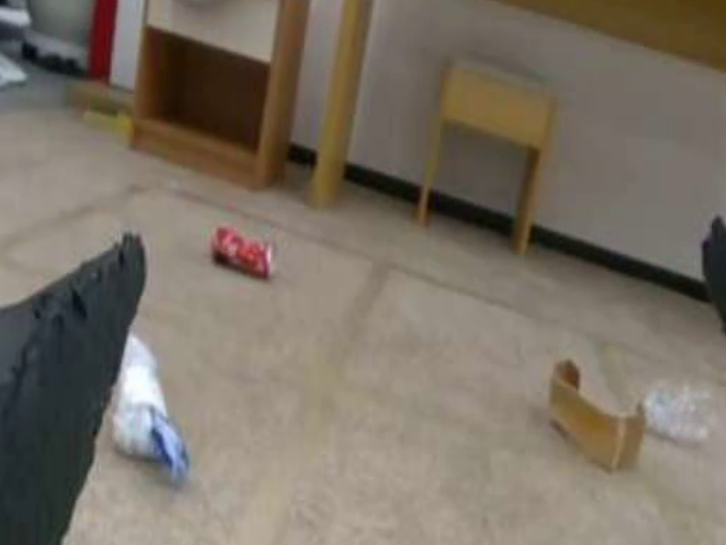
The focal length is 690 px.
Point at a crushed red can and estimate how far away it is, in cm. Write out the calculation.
Position in the image: (232, 249)
Edges: (211, 240), (272, 262)
Span in pixels = √((272 - 211)² + (262 - 240)²) = 65 px
Real span ≈ 12.7 cm
Depth = focal length · real span / span in pixels = 690 · 12.7 / 65 = 134.8 cm
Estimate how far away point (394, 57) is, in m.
2.354
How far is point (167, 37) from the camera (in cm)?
203.0
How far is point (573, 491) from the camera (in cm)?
99.2
